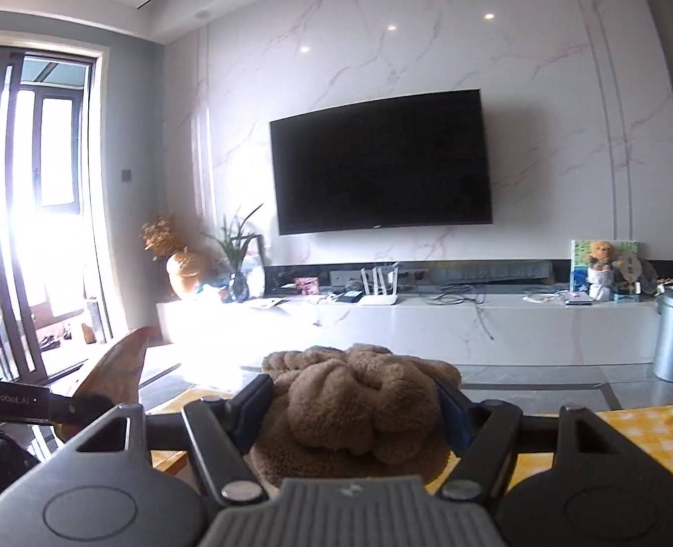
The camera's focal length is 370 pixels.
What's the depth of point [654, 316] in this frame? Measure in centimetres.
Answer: 126.5 centimetres.
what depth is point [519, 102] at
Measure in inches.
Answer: 61.3 inches.
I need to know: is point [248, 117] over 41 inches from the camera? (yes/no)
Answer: Yes.
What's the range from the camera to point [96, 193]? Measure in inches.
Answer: 84.0 inches.
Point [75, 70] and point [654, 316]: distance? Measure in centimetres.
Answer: 473.2 centimetres.
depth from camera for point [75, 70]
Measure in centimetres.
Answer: 254.0 centimetres.
